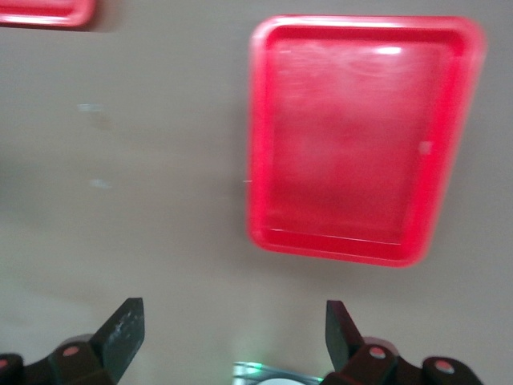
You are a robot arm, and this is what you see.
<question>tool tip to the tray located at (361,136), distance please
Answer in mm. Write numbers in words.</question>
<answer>three hundred forty-five millimetres</answer>
